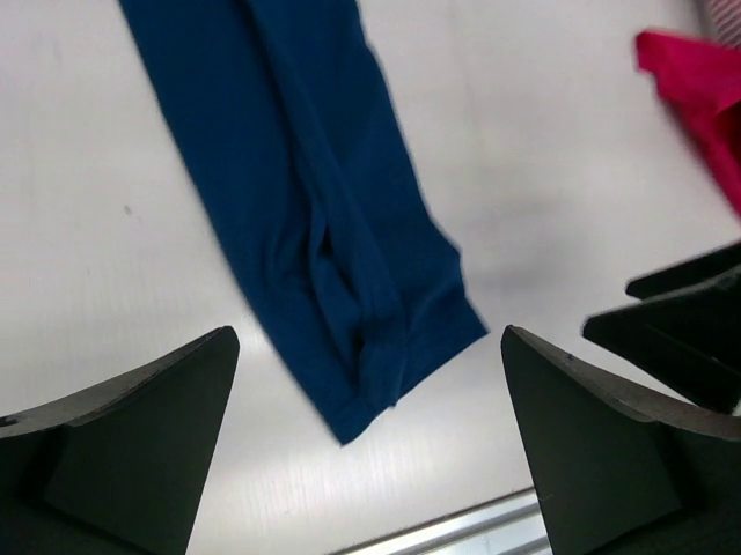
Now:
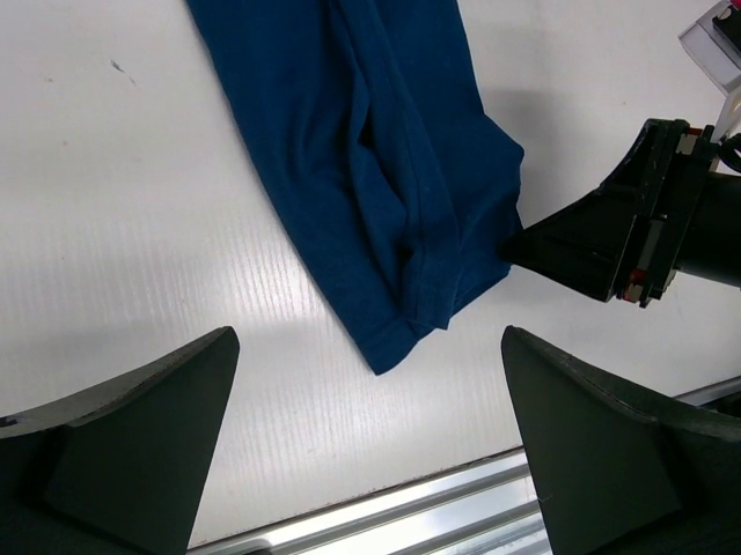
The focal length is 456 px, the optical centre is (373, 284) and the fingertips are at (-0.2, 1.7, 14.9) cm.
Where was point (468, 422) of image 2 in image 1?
[424, 487]
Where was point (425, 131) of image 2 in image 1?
[373, 243]
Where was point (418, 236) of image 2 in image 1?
[371, 328]
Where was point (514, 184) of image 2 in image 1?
[453, 280]
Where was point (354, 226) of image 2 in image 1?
[318, 321]
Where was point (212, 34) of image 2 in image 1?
[201, 181]
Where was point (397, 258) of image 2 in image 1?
[353, 348]
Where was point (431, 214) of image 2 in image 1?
[382, 309]
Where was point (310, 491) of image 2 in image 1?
[288, 549]
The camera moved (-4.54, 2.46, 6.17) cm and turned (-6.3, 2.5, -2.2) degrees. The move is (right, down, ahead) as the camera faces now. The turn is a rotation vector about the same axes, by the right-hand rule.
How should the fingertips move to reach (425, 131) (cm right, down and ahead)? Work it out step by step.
Match in image 1: (373, 243)
Lens distortion: small
Corrected for the turn = (373, 243) rotated by (6.3, -2.5, 2.2) degrees = (355, 191)
Disparity in x = 355 - 425 = -70 px
Pixels from centre = 355 - 373 = -18 px
Depth = (focal length * move right - pixels from centre * move ahead) / disparity = (456 * (-4.54) - (-18) * 6.17) / (-70) = (-2070.24 - (-111.06)) / (-70) = -1959.18 / (-70) = 28.0 cm
Right of the camera = (x - centre x) * depth / focal length = (425 - 373) * 28.0 / 456 = 3.2 cm
Down from the camera = (y - centre y) * depth / focal length = (131 - 284) * 28.0 / 456 = -9.4 cm
Offset = (right, down, depth) - fingertips = (3.2, -9.4, 28.0) - (-0.2, 1.7, 14.9) = (3.4, -11.1, 13.1) cm
Is that point where the fingertips would close? no
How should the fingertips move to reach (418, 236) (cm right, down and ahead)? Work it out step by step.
Match in image 1: (371, 328)
Lens distortion: small
Corrected for the turn = (371, 328) rotated by (6.3, -2.5, 2.2) degrees = (350, 277)
Disparity in x = 350 - 418 = -68 px
Pixels from centre = 350 - 373 = -23 px
Depth = (focal length * move right - pixels from centre * move ahead) / disparity = (456 * (-4.54) - (-23) * 6.17) / (-68) = (-2070.24 - (-141.91)) / (-68) = -1928.33 / (-68) = 28.4 cm
Right of the camera = (x - centre x) * depth / focal length = (418 - 373) * 28.4 / 456 = 2.8 cm
Down from the camera = (y - centre y) * depth / focal length = (236 - 284) * 28.4 / 456 = -3.0 cm
Offset = (right, down, depth) - fingertips = (2.8, -3.0, 28.4) - (-0.2, 1.7, 14.9) = (3.0, -4.7, 13.5) cm
Is that point where the fingertips would close? no
